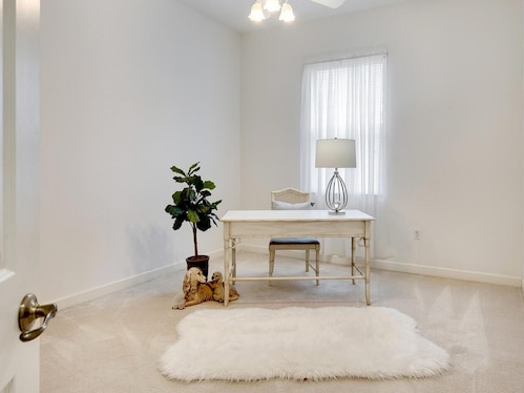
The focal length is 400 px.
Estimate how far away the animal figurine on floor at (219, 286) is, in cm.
342.8
